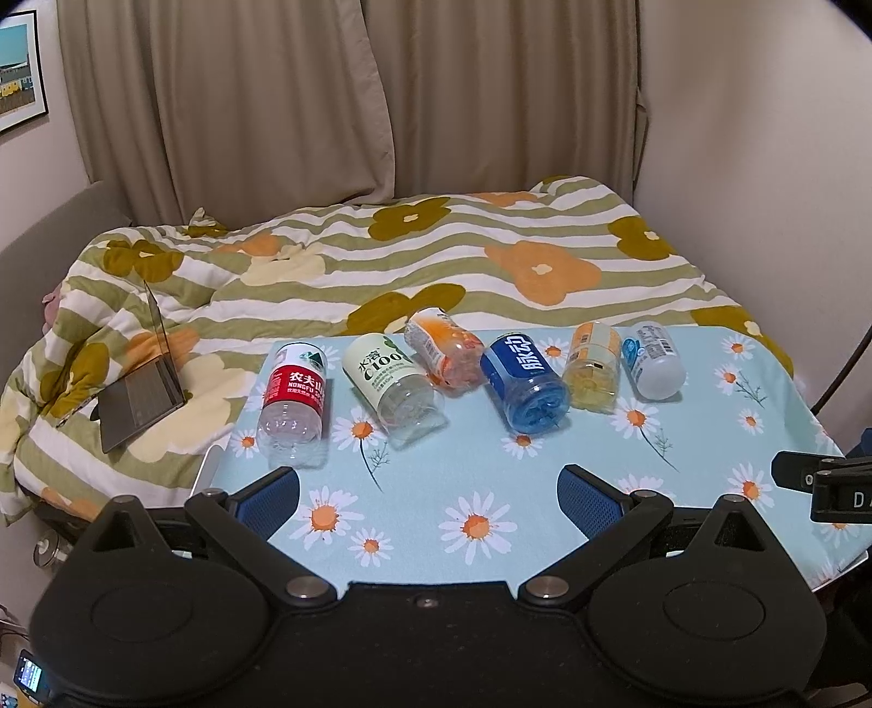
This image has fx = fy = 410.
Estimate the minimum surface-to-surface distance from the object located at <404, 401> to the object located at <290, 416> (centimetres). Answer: Around 2 cm.
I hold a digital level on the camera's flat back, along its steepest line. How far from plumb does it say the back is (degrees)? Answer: Around 41°.
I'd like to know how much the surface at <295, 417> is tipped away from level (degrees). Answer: Around 64°.
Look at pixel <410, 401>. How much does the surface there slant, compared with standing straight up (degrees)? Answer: Around 19°.
